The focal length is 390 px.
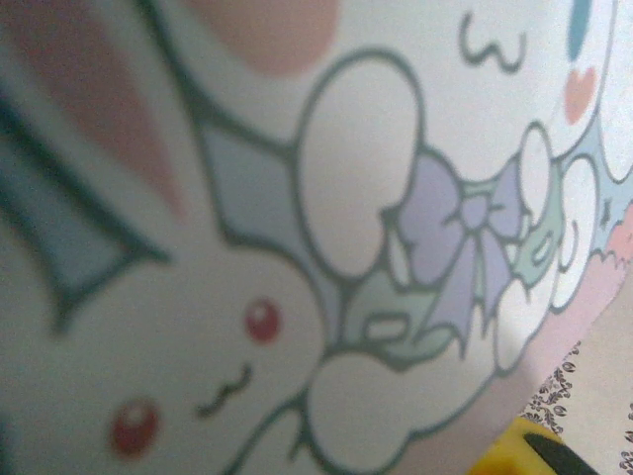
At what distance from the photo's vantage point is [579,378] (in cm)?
52.1

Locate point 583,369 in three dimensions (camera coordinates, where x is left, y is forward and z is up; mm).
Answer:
(-370, 521, -175)

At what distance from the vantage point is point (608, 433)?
48.9cm

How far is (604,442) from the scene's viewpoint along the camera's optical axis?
19.25 inches

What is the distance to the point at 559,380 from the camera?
533mm

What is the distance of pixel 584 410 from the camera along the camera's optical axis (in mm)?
509

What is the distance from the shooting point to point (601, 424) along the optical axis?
495 mm

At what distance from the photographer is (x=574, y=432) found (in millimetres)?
507

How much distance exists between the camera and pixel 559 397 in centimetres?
52.7

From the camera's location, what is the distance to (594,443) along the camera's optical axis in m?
0.493
